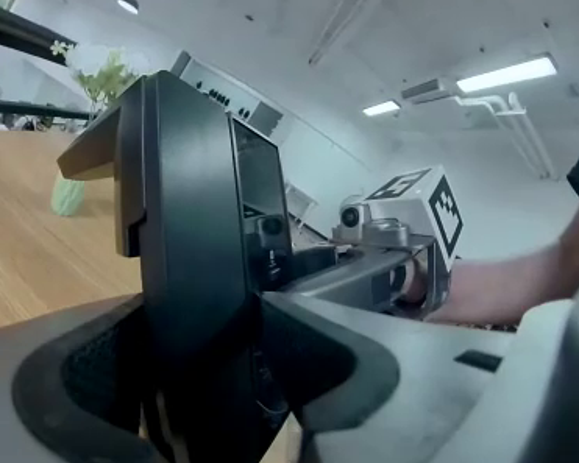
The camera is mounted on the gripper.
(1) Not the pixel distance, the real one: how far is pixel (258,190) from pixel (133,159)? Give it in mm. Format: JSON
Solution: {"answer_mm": 64}
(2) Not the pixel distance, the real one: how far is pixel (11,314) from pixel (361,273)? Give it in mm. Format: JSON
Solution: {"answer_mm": 321}
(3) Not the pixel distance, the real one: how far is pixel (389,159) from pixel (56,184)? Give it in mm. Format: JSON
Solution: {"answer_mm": 6231}
